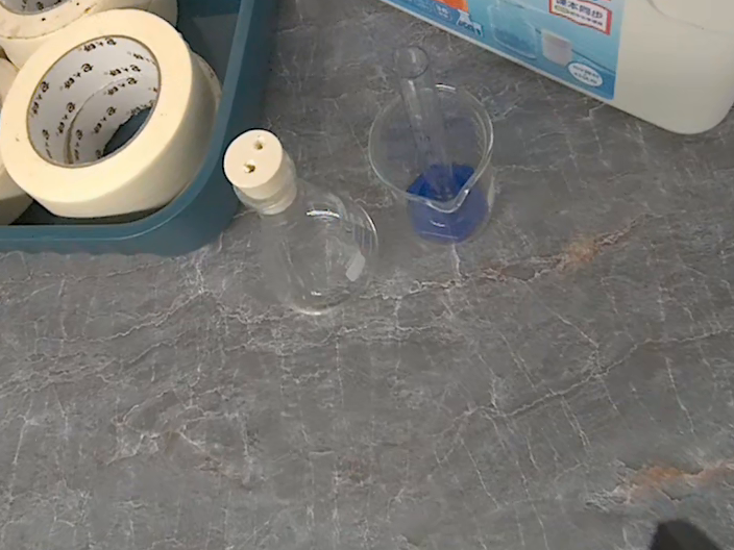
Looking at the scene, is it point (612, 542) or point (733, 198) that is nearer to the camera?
point (612, 542)

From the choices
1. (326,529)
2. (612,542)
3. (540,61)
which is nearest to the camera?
(612,542)

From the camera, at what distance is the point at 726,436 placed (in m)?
0.338

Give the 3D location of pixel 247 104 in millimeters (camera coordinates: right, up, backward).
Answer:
(-70, 94, -398)

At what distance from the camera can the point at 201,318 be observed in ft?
1.316

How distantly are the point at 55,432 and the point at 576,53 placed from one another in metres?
0.338

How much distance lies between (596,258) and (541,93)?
0.315ft

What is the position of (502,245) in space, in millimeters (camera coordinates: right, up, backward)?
(69, 18, -383)

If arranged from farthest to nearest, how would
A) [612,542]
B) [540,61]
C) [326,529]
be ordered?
[540,61] > [326,529] > [612,542]

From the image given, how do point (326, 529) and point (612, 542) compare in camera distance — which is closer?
point (612, 542)

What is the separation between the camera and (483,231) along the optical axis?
1.267ft

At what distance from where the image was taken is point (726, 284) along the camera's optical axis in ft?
1.170

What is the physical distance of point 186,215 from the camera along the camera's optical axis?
0.355 meters

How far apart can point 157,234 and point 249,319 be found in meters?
0.071

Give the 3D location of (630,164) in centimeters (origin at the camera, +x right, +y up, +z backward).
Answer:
(13.6, 5.7, -38.3)

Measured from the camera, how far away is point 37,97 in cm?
38.0

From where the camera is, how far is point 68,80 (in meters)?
0.395

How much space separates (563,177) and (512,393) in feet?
0.363

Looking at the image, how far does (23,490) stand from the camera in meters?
0.389

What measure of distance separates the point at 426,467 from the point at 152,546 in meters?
0.143

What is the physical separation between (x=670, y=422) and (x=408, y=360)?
11.9 centimetres

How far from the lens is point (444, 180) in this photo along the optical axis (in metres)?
0.336
